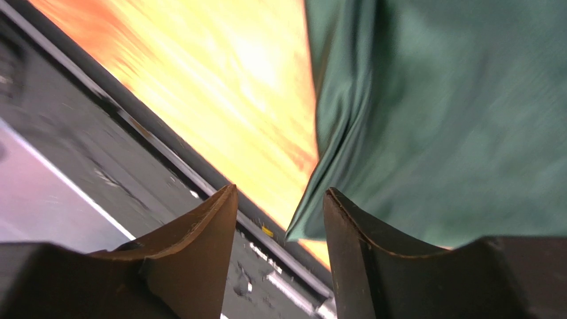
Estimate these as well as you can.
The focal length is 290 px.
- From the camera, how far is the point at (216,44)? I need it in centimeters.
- 19.8 cm
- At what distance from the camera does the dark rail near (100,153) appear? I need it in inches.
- 11.4 in
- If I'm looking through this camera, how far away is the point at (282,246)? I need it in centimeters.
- 25.9 cm
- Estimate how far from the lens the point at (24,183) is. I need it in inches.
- 14.6 in
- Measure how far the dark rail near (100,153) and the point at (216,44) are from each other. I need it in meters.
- 0.183 m
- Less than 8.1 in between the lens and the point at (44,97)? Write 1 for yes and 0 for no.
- 0
